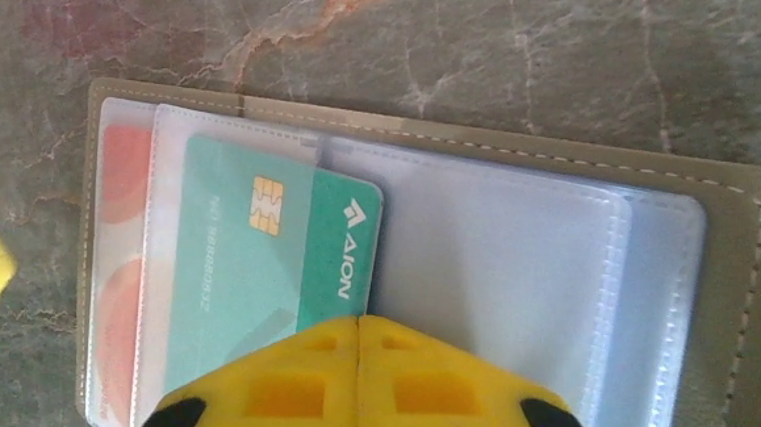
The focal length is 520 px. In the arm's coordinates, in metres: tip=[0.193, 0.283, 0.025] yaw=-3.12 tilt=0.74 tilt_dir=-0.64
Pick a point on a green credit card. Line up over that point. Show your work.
Green credit card: at (253, 273)
Where the gripper would land: (394, 325)
Gap right in the picture: about -0.030 m
Gap up in the picture: about 0.008 m
Picture right, in the arm's axes = (cos(yaw), sin(yaw)) = (cos(-3.12), sin(-3.12)) = (-1.000, -0.022)
Picture up, in the arm's axes = (-sin(yaw), cos(yaw)) = (0.022, -1.000)
Move = gap right * picture right + gap up * picture up = -0.030 * (-1.000, -0.022) + 0.008 * (0.022, -1.000) = (0.030, -0.007) m
Goal = tip + move = (0.193, 0.283) + (0.030, -0.007) = (0.223, 0.276) m
Distance to move = sqrt(0.030^2 + (-0.007)^2) = 0.031 m
Lined up already (within 0.02 m)? 0.031 >= 0.02, so no
